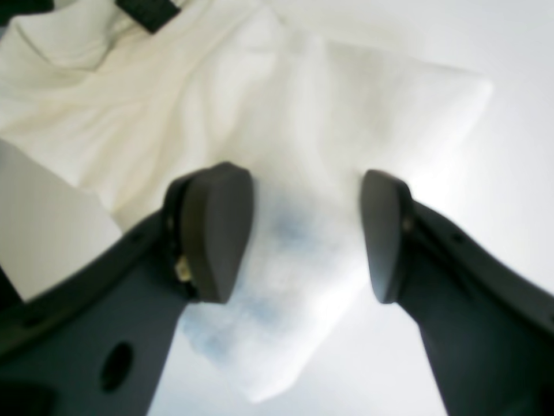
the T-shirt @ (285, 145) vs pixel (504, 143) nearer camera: the T-shirt @ (285, 145)
